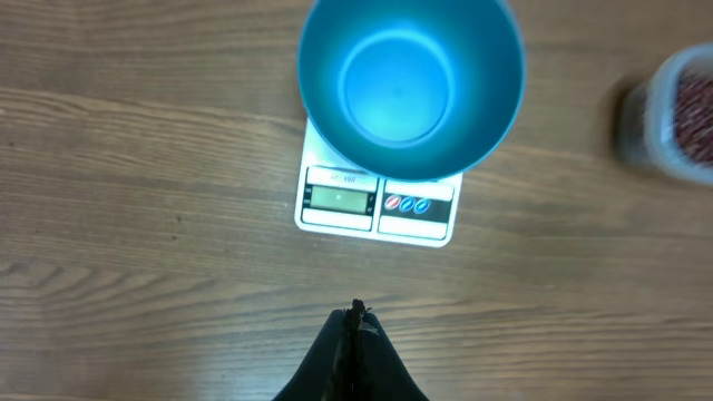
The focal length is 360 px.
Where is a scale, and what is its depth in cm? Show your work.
Location: (360, 205)
Opposite edges: (300, 174), (458, 199)
Span in pixels = sqrt((458 - 300)^2 + (199 - 174)^2) = 160 px
Actual span ≈ 15.3 cm
Distance = focal length * actual span / span in pixels = 360 * 15.3 / 160 = 34.4 cm
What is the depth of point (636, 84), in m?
0.39
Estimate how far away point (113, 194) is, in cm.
34.0
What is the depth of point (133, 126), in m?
0.34
